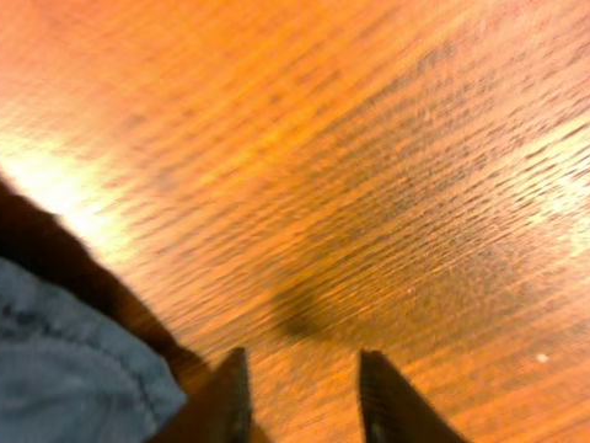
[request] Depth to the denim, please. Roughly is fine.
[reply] about 111 mm
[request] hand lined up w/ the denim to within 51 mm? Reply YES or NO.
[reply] NO
